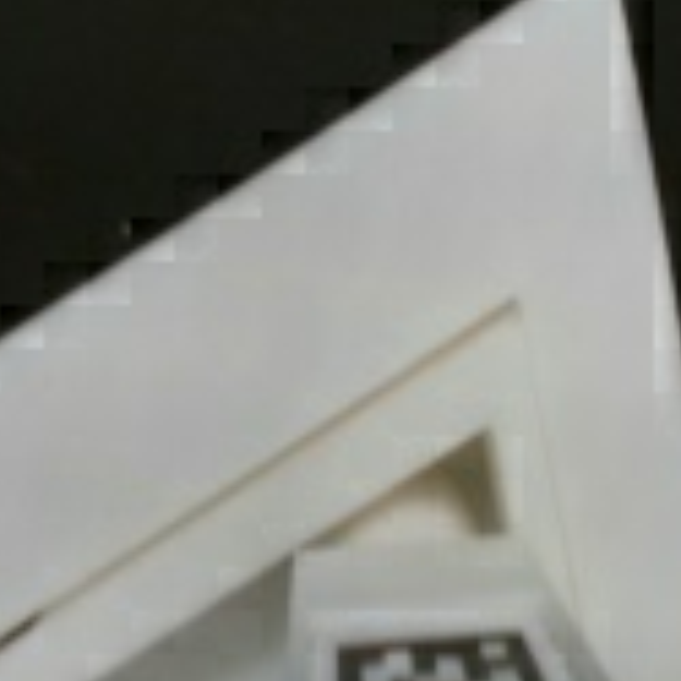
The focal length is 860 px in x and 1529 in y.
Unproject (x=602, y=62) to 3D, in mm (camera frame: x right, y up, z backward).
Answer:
(34, 21, -112)

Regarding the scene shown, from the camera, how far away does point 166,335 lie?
11.4 cm

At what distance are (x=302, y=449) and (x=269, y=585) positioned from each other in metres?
0.033

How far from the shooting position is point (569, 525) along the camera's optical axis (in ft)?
0.382

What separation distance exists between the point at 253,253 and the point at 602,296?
0.047 meters

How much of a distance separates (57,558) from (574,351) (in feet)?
0.231

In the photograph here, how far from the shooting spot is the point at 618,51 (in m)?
0.112

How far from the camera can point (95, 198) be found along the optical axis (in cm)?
14.1

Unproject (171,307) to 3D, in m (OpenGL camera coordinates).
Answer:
(-0.022, 0.002, -0.114)

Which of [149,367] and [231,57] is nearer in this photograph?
[149,367]

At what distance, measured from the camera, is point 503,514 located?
0.384ft

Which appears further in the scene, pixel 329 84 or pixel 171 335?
pixel 329 84

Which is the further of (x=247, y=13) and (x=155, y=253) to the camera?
(x=247, y=13)

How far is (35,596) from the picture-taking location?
11.6cm

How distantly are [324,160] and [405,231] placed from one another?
0.039ft

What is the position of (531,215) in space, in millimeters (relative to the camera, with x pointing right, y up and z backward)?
(25, 9, -113)

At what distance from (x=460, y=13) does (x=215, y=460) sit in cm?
5.8

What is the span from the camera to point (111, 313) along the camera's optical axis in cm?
11.4

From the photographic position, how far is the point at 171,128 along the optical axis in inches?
5.51

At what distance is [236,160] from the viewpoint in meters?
0.141
